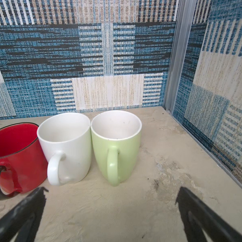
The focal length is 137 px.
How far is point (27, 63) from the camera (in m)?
0.42
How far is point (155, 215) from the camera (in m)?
0.20
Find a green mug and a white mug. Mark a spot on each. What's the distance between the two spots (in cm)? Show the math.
Green mug: pixel (116, 144), depth ≈ 18.6 cm
White mug: pixel (67, 146), depth ≈ 18.8 cm
Gap across the image ≈ 6.7 cm
Depth gap = 18.8 − 18.6 = 0.2 cm
Total distance = √(gap across the image² + depth gap²) = √(6.7² + 0.2²) = 6.7 cm
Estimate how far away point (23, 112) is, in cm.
48.4
